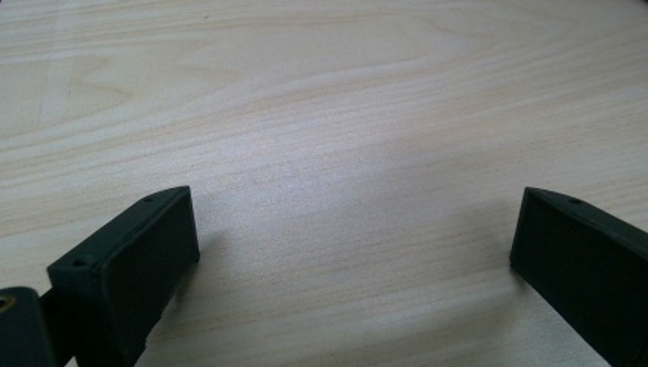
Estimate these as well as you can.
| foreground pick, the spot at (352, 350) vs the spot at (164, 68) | the spot at (352, 350) |
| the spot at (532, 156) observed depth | 0.147 m |
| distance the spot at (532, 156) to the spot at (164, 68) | 0.177 m |
